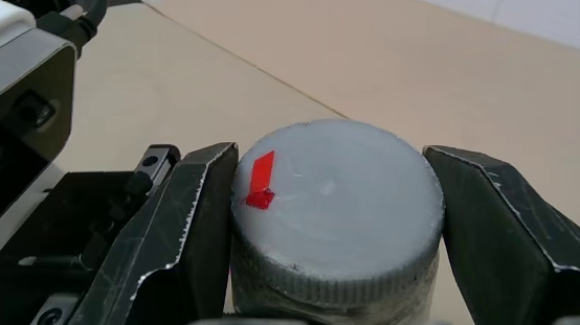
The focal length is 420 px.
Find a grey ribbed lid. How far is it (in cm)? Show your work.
Pixel: (348, 233)
Opposite edges: (232, 212), (443, 212)
Size in the image = 443 - 232 = 211 px
Real size ~ 4.3 cm
Depth = focal length * real size / size in the image = 420 * 4.3 / 211 = 8.6 cm
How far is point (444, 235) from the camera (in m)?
0.09
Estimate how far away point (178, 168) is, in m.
0.08
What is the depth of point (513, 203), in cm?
6.6
